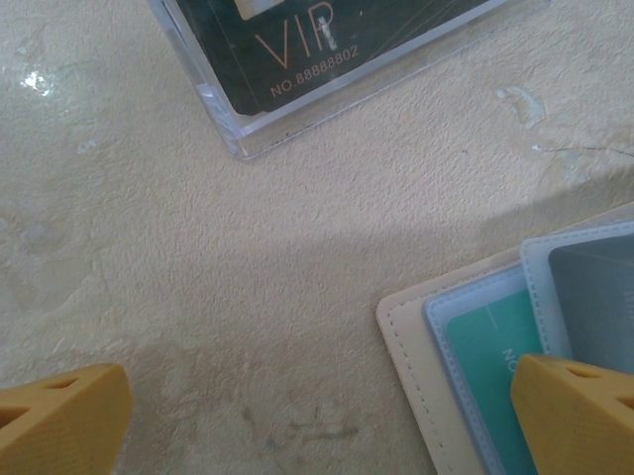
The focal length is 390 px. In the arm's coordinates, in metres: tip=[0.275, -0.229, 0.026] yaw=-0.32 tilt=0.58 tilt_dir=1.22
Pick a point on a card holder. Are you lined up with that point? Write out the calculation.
Card holder: pixel (411, 365)
Spot straight below the gripper: (315, 366)
Offset right in the picture ≈ 0.026 m
Offset up in the picture ≈ 0.000 m
Picture right, in the arm's axes = (cos(yaw), sin(yaw)) = (cos(-0.32), sin(-0.32)) = (0.949, -0.315)
Picture up, in the arm's axes = (-sin(yaw), cos(yaw)) = (0.315, 0.949)
Move = offset right × picture right + offset up × picture up = 0.026 × (0.949, -0.315) + 0.000 × (0.315, 0.949) = (0.025, -0.008) m
Target = tip + move = (0.275, -0.229) + (0.025, -0.008) = (0.300, -0.237) m
Length of the move = √(0.025² + (-0.008)²) = 0.026 m
Lined up (within 0.02 m)? 0.026 ≥ 0.02, so no
